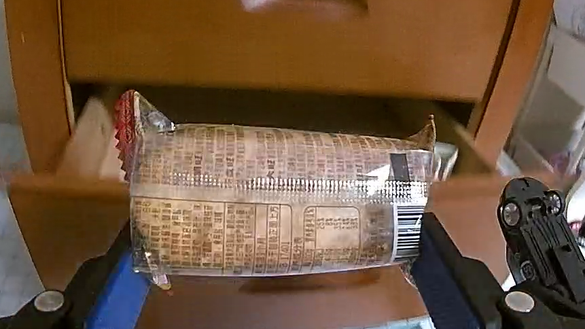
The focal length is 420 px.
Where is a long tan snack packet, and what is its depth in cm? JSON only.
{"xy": [276, 207], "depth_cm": 10.5}
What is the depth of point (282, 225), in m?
0.10
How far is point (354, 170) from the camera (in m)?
0.11
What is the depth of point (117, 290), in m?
0.08
